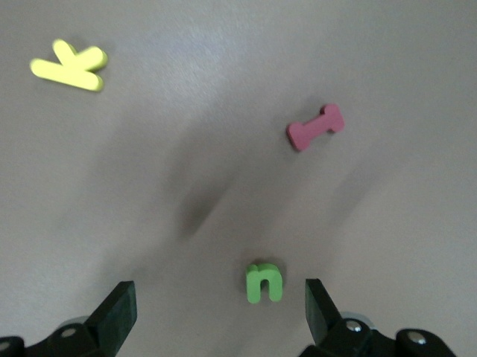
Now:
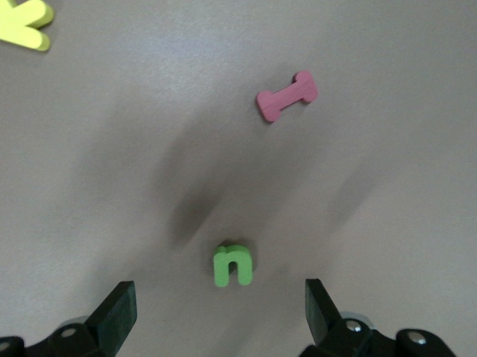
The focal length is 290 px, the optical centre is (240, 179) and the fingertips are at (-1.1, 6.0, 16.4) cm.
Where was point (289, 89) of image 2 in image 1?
[318, 121]
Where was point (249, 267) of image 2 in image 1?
[279, 285]
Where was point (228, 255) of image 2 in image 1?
[260, 273]
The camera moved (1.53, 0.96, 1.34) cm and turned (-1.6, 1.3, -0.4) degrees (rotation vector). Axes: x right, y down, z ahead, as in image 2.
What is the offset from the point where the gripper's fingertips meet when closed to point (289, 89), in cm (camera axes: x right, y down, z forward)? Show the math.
Same point in image 1: (318, 121)
Lens distortion: small
Corrected for the turn = (318, 121) rotated by (1.6, -1.3, 0.4) degrees = (312, 113)
Shift in y = 113 - 89 = 24 px
Pixels from centre = 113 - 179 = -66 px
Depth = (focal length · move down - pixels from centre · move ahead) / shift = (290 · 0.96 - (-66) · 1.34) / 24 = (278.4 - (-88.44)) / 24 = 366.84 / 24 = 15.3 cm
Right of the camera = (x - centre x) · depth / focal length = (289 - 240) · 15.3 / 290 = 2.6 cm
Down from the camera = (y - centre y) · depth / focal length = (89 - 179) · 15.3 / 290 = -4.7 cm
Offset = (right, down, depth) - fingertips = (2.6, -4.7, 15.3) - (-1.1, 6.0, 16.4) = (3.7, -10.7, -1.1) cm
Between the fingers? no
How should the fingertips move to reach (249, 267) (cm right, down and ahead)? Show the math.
Same point in image 1: (279, 285)
Lens distortion: small
Corrected for the turn = (279, 285) rotated by (1.6, -1.3, 0.4) degrees = (271, 276)
Shift in x = 271 - 249 = 22 px
Pixels from centre = 271 - 240 = 31 px
Depth = (focal length · move right - pixels from centre · move ahead) / shift = (290 · 1.53 - 31 · 1.34) / 22 = (443.7 - 41.54) / 22 = 402.16 / 22 = 18.3 cm
Right of the camera = (x - centre x) · depth / focal length = (249 - 240) · 18.3 / 290 = 0.6 cm
Down from the camera = (y - centre y) · depth / focal length = (267 - 179) · 18.3 / 290 = 5.6 cm
Offset = (right, down, depth) - fingertips = (0.6, 5.6, 18.3) - (-1.1, 6.0, 16.4) = (1.7, -0.4, 1.9) cm
Between the fingers? no
